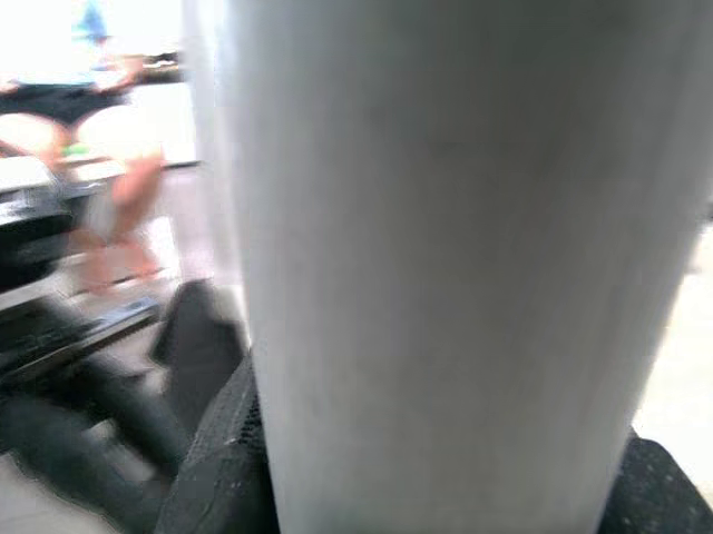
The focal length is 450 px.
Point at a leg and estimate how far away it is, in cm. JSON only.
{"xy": [447, 256], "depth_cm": 4.6}
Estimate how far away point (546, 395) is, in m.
0.05
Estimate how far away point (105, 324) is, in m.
0.20
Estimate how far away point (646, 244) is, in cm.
4.7
